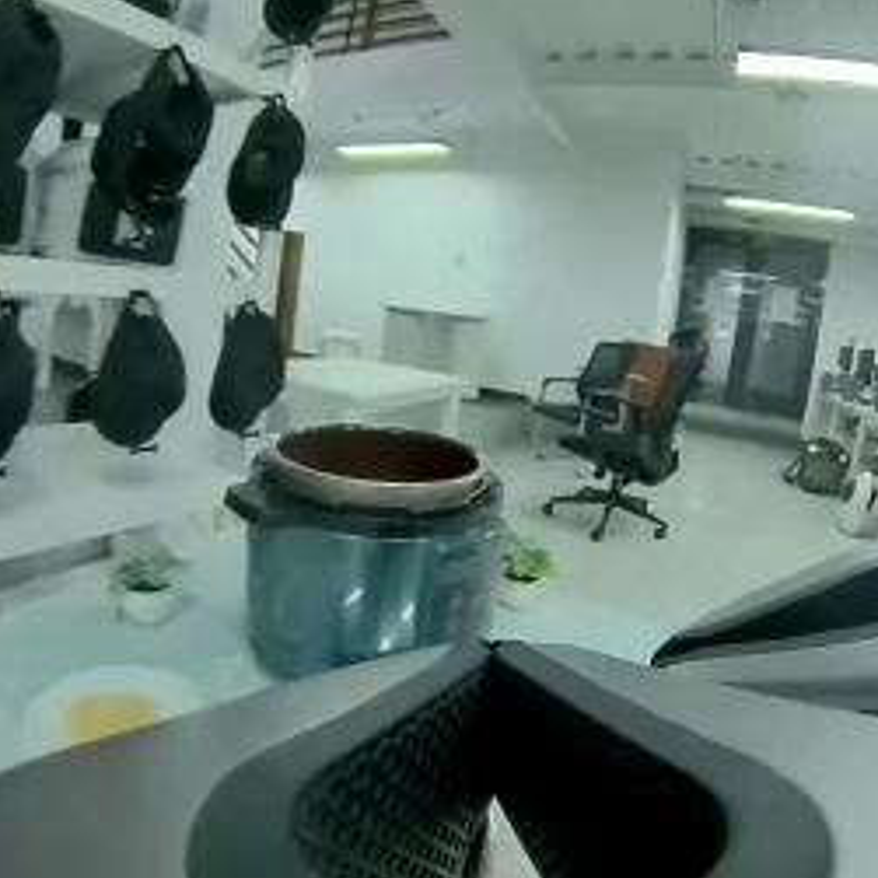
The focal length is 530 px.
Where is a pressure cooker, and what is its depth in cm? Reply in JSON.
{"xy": [376, 526], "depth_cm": 40.3}
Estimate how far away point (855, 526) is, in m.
2.957
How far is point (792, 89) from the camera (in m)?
2.622
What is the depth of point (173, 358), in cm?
79.2
